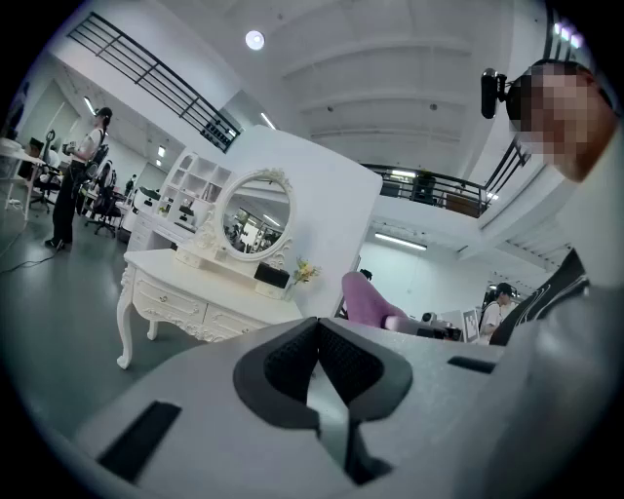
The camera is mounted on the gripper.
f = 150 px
The spot at pixel 307,325 from the spot at pixel 370,207, distance?
A) 0.73 m B) 1.29 m
B)
At what distance from the camera does the spot at pixel 434,146 appear?
A) 2.95 m B) 6.07 m C) 1.43 m
A)
Measure the straight-line distance from the spot at pixel 254,159 to the spot at pixel 434,146.
A) 7.90 m B) 4.64 m
B)
Estimate the distance between the camera and the spot at pixel 370,207.
A) 4.42 m B) 1.22 m C) 2.32 m
B)
The spot at pixel 405,157 from the spot at pixel 357,301, distance?
A) 11.00 m B) 23.78 m C) 2.35 m D) 5.09 m
D)
What's the distance to the spot at pixel 357,301 from the camera position?
A) 0.10 m B) 0.19 m C) 0.06 m
B)
